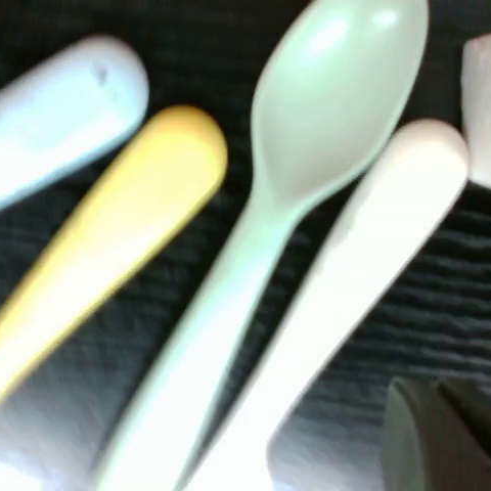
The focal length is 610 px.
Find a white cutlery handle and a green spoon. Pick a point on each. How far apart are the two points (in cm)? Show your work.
White cutlery handle: at (155, 440), depth ~ 18.8 cm
Green spoon: at (337, 79), depth ~ 16.5 cm
Offset across the image ~ 11.4 cm
Depth offset = 18.8 - 16.5 = 2.3 cm
Distance = sqrt(offset across the image**2 + depth offset**2) = sqrt(11.4**2 + 2.3**2) = 11.6 cm
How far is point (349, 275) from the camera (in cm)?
17.7
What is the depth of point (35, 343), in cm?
17.9
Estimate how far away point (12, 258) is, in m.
0.174
